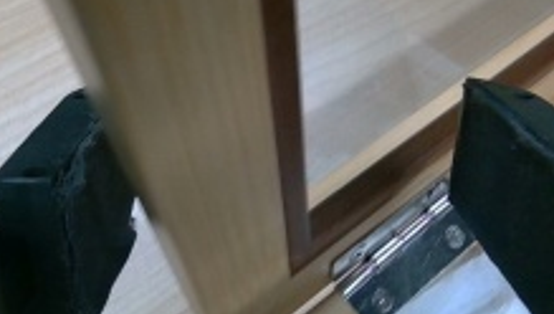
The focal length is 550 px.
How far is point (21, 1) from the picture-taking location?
8.73 inches

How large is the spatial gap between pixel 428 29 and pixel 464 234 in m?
0.137

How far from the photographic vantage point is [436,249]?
12.8 centimetres

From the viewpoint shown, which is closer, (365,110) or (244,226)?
(244,226)

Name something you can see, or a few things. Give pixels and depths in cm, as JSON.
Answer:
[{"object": "hinges", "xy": [406, 249], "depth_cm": 12.5}]

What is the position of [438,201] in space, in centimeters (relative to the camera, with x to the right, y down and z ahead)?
(3.8, 1.0, 13.0)

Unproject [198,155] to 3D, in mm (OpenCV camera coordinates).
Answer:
(-9, 0, 65)

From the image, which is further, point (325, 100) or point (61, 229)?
point (325, 100)

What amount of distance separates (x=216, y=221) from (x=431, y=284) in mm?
85

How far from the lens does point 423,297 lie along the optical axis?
5.59 inches

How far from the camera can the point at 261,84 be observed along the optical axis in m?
0.063

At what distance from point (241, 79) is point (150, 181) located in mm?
16

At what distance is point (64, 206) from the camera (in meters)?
0.076

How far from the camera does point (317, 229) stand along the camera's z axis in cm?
10.6

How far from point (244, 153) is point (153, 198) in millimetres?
13

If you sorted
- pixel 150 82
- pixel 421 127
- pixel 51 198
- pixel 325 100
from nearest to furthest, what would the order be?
pixel 150 82 < pixel 51 198 < pixel 421 127 < pixel 325 100

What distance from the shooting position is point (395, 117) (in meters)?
0.223

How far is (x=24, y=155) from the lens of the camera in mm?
77
